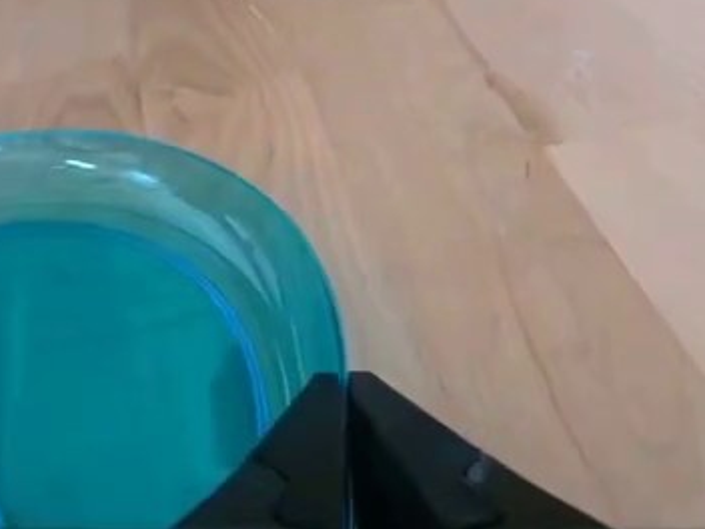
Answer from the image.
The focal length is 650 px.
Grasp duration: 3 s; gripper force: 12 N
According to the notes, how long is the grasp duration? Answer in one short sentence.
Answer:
The grasp duration is 3 s.
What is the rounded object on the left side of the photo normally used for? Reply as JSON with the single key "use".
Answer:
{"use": "serving or holding food"}
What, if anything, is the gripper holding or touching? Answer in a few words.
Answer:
The rim of a teal plate
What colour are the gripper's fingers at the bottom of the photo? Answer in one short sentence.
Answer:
The gripper's fingers are black.
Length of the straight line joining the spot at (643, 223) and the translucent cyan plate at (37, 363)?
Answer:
Around 133 millimeters.
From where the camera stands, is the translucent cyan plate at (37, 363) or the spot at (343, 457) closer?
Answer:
The spot at (343, 457).
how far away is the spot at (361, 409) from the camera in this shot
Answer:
Around 88 millimeters.
